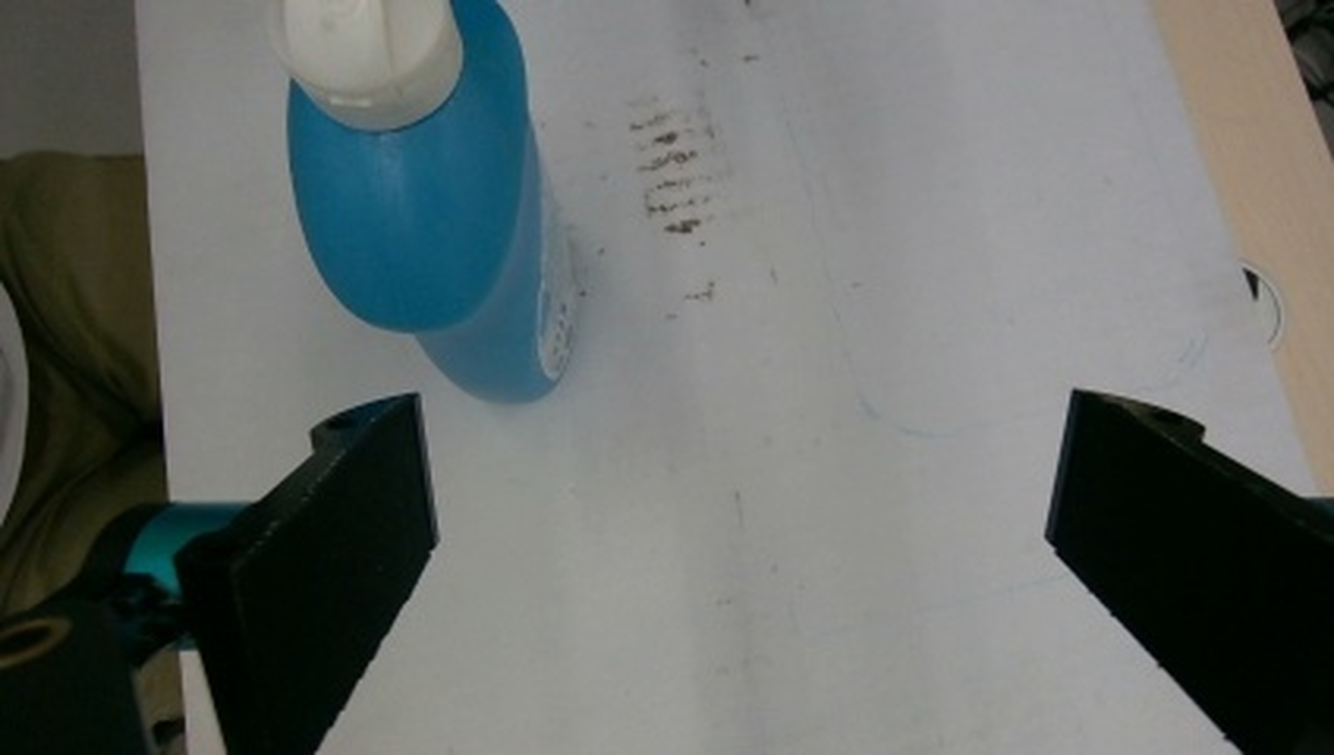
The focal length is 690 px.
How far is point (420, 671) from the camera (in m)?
0.277
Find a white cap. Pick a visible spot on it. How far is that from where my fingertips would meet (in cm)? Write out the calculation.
Where the fingertips would meet: at (719, 416), depth ≈ 11.2 cm
White cap: at (369, 51), depth ≈ 12.2 cm
Forward = object depth − fingertip depth = 12.2 − 11.2 = 1.0 cm
Right of the fingertips ≈ -6.2 cm
Down from the fingertips ≈ -6.5 cm
Distance = √(forward² + right² + down²) = √(1.0² + (-6.2)² + (-6.5)²) = 9.0 cm
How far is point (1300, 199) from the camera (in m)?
0.357
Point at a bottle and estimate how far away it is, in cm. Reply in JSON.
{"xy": [432, 231], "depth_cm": 14.8}
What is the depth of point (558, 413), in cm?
29.9
